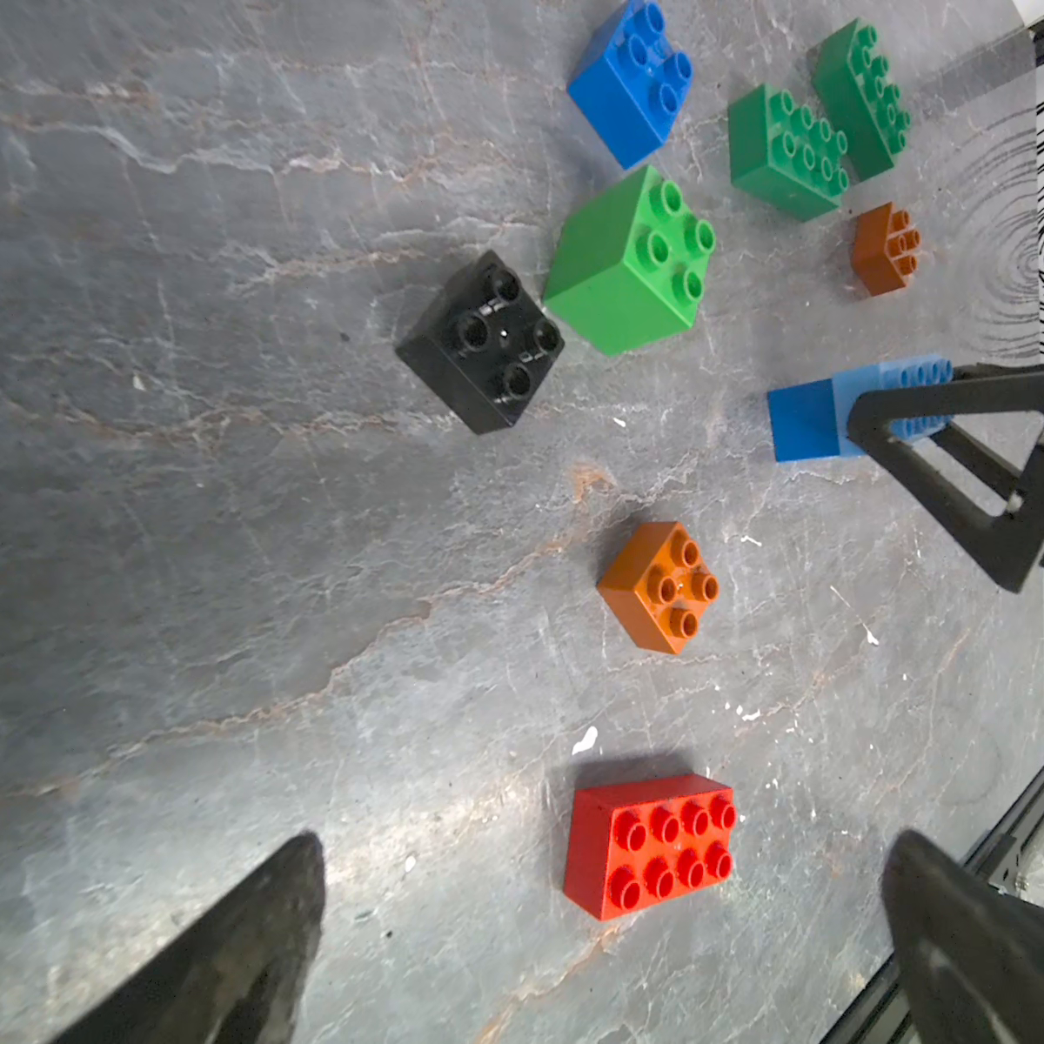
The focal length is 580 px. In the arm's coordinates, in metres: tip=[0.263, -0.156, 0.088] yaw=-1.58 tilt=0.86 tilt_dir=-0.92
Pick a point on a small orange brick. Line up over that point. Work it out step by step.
Small orange brick: at (660, 589)
Spot straight below the gripper: (393, 737)
Error right in the image ~ 0.079 m
Error up in the image ~ 0.033 m
Image right, in the arm's axes = (cos(yaw), sin(yaw)) = (cos(-1.58), sin(-1.58)) = (-0.009, -1.000)
Image up, in the arm's axes = (-sin(yaw), cos(yaw)) = (1.000, -0.009)
Move = error right * image right + error up * image up = 0.079 * (-0.009, -1.000) + 0.033 * (1.000, -0.009) = (0.032, -0.079) m
Goal = tip + move = (0.263, -0.156) + (0.032, -0.079) = (0.295, -0.235) m
Distance to move = sqrt(0.032**2 + (-0.079)**2) = 0.085 m
Lined up before moving (within 0.02 m)? 0.085 >= 0.02, so no
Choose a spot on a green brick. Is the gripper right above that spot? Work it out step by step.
Green brick: at (632, 258)
Spot straight below the gripper: (393, 737)
Error right in the image ~ 0.051 m
Error up in the image ~ 0.120 m
Image right, in the arm's axes = (cos(yaw), sin(yaw)) = (cos(-1.58), sin(-1.58)) = (-0.009, -1.000)
Image up, in the arm's axes = (-sin(yaw), cos(yaw)) = (1.000, -0.009)
Move = error right * image right + error up * image up = 0.051 * (-0.009, -1.000) + 0.120 * (1.000, -0.009) = (0.120, -0.052) m
Goal = tip + move = (0.263, -0.156) + (0.120, -0.052) = (0.383, -0.208) m
Distance to move = sqrt(0.120**2 + (-0.052)**2) = 0.131 m
Lined up (within 0.02 m)? 0.131 >= 0.02, so no
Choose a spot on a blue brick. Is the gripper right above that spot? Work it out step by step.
Blue brick: at (632, 81)
Spot straight below the gripper: (393, 737)
Error right in the image ~ 0.069 m
Error up in the image ~ 0.187 m
Image right, in the arm's axes = (cos(yaw), sin(yaw)) = (cos(-1.58), sin(-1.58)) = (-0.009, -1.000)
Image up, in the arm's axes = (-sin(yaw), cos(yaw)) = (1.000, -0.009)
Move = error right * image right + error up * image up = 0.069 * (-0.009, -1.000) + 0.187 * (1.000, -0.009) = (0.186, -0.071) m
Goal = tip + move = (0.263, -0.156) + (0.186, -0.071) = (0.449, -0.227) m
Distance to move = sqrt(0.186**2 + (-0.071)**2) = 0.199 m
Lined up (within 0.02 m)? 0.199 >= 0.02, so no
